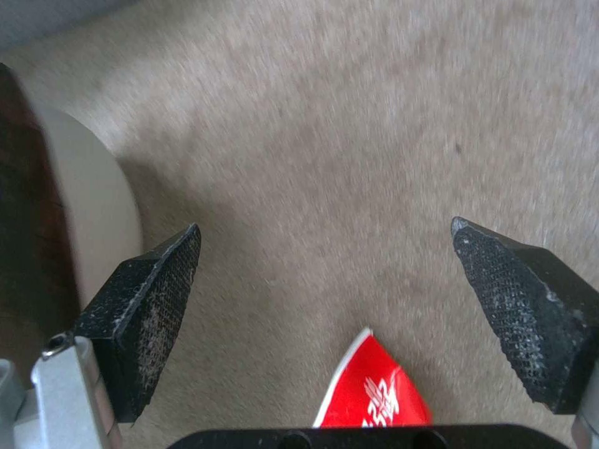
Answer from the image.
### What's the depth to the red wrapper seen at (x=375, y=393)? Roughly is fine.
19 centimeters.

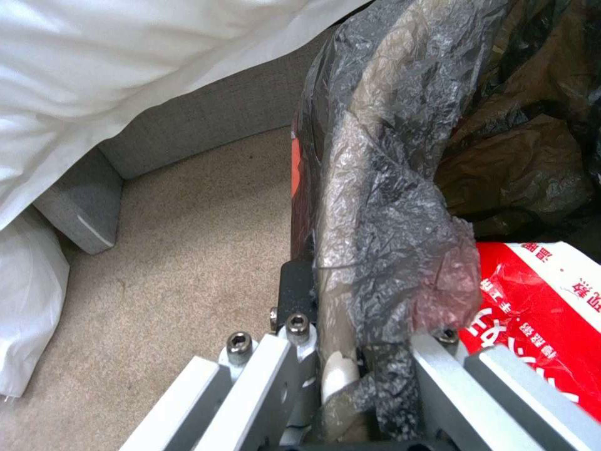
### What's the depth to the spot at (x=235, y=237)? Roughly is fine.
48 centimeters.

